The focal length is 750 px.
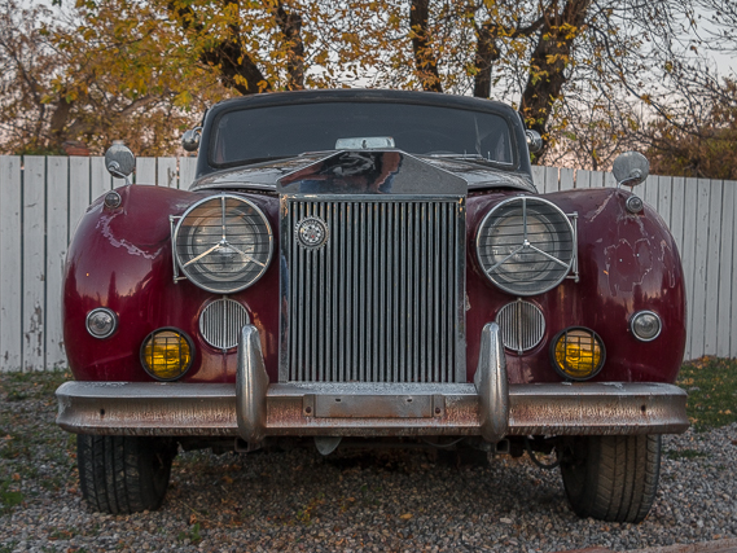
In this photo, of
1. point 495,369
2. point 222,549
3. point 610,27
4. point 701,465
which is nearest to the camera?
point 495,369

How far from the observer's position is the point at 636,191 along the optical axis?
8.36m

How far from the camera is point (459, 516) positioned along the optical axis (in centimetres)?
343

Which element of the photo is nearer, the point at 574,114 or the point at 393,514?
the point at 393,514

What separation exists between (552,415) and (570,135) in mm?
6435

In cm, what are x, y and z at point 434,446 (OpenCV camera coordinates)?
(27, 70, 305)

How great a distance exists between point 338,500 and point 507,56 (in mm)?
6766

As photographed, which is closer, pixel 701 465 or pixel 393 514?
pixel 393 514

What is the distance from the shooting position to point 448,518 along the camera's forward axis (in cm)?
339

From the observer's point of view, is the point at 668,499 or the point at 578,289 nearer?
the point at 578,289

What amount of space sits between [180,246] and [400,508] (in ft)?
5.40

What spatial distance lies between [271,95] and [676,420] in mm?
3049

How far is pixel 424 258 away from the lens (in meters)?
2.85

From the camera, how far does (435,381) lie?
9.38 ft

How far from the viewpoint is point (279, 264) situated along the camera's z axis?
9.55 feet

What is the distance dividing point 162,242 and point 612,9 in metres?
8.08

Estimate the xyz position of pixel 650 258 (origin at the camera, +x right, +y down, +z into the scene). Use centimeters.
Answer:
(110, -7, 290)

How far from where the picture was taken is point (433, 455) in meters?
3.92

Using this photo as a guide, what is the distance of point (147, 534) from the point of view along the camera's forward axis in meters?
3.14

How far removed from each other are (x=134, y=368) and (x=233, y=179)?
1289mm

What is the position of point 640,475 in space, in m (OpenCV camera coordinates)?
(1.14, 0.84, 3.11)

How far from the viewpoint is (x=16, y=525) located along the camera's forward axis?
329cm

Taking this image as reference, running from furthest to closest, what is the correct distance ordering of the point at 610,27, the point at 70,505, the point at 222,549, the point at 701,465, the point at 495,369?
the point at 610,27
the point at 701,465
the point at 70,505
the point at 222,549
the point at 495,369
